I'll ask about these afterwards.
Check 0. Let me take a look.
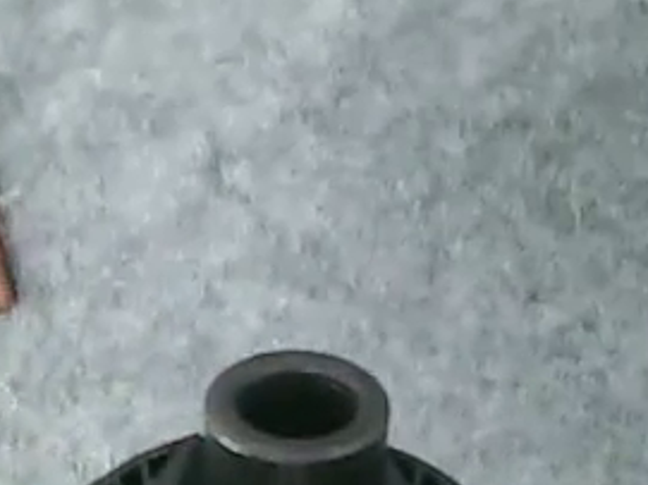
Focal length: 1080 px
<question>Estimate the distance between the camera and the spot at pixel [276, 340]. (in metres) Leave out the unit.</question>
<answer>0.24</answer>
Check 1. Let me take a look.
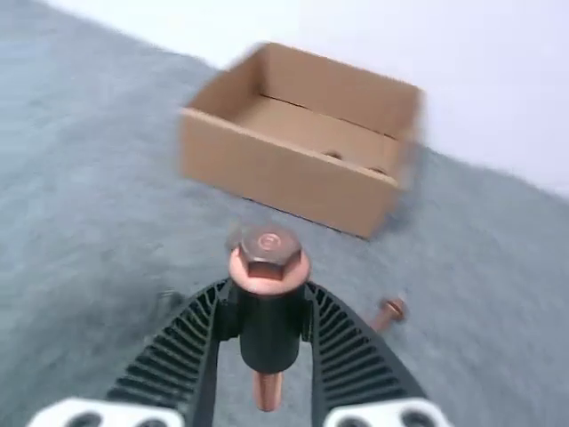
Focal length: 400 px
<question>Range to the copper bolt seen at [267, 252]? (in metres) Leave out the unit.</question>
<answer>0.11</answer>
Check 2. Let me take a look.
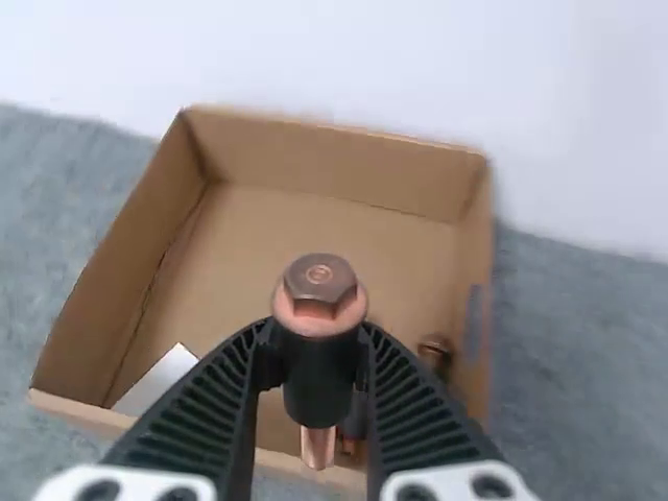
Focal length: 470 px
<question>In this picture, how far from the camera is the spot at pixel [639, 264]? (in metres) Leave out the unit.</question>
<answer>0.32</answer>
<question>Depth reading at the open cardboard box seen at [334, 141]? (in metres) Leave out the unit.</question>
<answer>0.29</answer>
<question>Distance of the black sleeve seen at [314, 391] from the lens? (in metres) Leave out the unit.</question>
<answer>0.12</answer>
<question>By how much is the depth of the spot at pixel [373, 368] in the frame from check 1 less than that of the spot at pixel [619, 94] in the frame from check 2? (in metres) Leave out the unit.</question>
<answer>0.16</answer>
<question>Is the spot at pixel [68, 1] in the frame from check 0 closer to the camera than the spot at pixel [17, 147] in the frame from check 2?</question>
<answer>Yes</answer>
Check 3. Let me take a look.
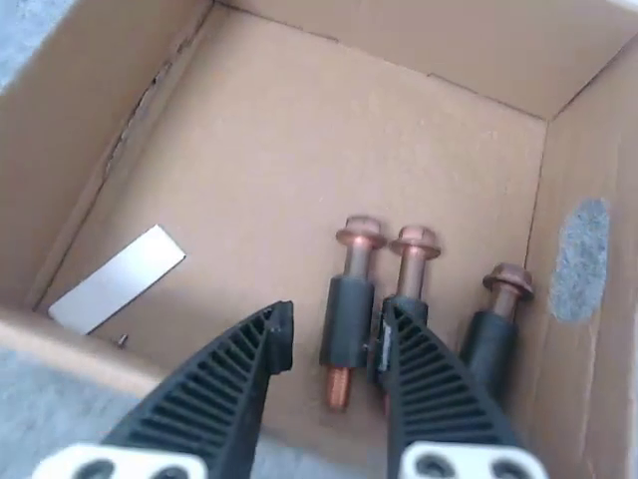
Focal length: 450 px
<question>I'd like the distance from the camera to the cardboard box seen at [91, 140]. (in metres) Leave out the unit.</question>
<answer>0.17</answer>
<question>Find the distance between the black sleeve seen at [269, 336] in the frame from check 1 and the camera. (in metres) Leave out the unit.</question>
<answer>0.12</answer>
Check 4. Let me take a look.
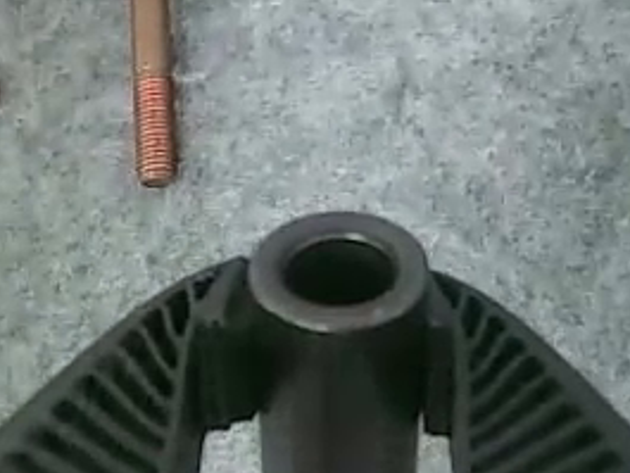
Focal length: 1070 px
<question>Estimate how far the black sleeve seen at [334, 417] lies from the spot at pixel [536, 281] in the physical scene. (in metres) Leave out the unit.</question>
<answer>0.12</answer>
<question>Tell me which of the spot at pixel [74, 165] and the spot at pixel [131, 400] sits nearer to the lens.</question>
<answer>spot at pixel [131, 400]</answer>
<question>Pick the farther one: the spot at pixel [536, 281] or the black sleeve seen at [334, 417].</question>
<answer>spot at pixel [536, 281]</answer>
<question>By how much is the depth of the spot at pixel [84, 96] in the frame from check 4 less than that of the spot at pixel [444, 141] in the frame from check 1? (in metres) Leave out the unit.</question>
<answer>0.19</answer>
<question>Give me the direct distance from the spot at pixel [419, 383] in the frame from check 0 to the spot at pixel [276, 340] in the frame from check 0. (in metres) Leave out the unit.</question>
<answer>0.04</answer>
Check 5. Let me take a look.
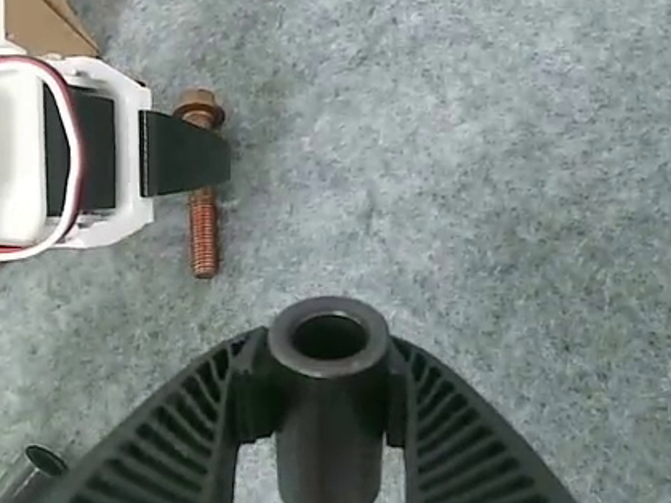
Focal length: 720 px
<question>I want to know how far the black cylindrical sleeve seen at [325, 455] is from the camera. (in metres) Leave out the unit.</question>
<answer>0.12</answer>
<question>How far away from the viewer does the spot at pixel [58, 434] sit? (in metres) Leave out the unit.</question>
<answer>0.27</answer>
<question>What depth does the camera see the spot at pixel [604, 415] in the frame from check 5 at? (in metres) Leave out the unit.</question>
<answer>0.21</answer>
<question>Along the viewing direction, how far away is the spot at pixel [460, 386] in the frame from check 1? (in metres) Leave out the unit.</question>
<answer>0.27</answer>
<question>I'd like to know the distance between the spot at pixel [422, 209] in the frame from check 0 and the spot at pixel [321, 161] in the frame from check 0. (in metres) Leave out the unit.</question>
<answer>0.03</answer>
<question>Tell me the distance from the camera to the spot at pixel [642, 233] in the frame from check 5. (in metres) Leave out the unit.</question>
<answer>0.22</answer>
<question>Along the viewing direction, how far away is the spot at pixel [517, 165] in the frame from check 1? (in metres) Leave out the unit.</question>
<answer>0.46</answer>
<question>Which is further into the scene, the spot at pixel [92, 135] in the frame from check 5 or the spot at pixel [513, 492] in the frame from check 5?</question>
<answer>spot at pixel [92, 135] in the frame from check 5</answer>
